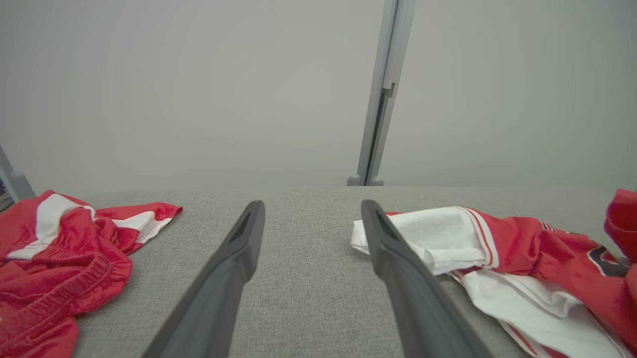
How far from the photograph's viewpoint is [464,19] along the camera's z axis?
21.65 inches

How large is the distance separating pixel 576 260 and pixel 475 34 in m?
0.586

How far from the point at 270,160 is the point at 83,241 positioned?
508 mm

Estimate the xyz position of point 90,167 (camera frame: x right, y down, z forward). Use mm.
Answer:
(-634, -66, 652)

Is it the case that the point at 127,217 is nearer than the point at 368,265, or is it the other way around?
the point at 368,265

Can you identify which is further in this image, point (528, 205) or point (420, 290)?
point (528, 205)

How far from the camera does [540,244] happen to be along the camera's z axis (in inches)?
9.06

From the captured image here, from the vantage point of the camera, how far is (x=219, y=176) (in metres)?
0.706

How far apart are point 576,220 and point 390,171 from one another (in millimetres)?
434

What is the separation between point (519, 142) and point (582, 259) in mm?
665

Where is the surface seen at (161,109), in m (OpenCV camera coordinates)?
(-0.392, -0.204, 0.600)

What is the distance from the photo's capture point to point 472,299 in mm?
208

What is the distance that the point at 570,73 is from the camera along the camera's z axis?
62.5 centimetres

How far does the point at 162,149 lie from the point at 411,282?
74.7cm

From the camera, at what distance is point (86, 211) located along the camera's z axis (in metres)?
0.233

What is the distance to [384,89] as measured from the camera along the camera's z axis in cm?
62.8

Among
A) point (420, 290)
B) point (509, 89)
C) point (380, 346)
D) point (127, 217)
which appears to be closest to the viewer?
point (420, 290)

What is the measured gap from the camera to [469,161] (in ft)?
2.436

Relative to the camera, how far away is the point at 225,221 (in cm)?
30.5

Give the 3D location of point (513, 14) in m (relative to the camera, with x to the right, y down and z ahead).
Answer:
(0.465, -0.421, 0.550)

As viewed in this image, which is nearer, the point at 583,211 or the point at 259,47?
the point at 583,211

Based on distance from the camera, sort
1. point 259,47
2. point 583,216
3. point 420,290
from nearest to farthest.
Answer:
point 420,290 → point 583,216 → point 259,47

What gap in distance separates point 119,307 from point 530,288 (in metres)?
0.356
